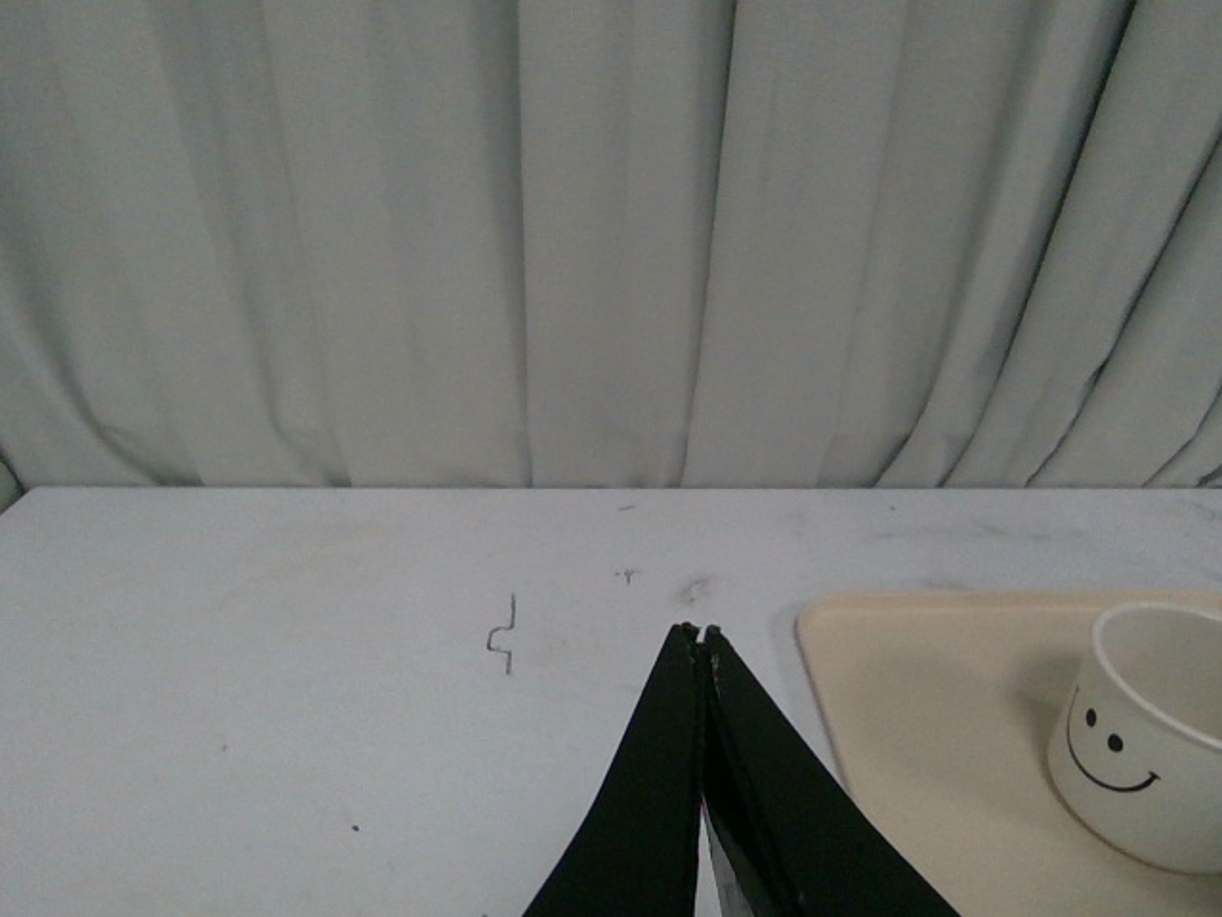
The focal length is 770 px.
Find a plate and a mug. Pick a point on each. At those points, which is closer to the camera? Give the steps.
Plate: pixel (917, 707), depth ≈ 42.3 cm
Mug: pixel (1144, 761), depth ≈ 32.0 cm
Comparison: 32.0 < 42.3
Closer to the camera: mug
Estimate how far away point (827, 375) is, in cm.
55.1
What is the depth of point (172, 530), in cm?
56.2
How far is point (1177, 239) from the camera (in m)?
0.50
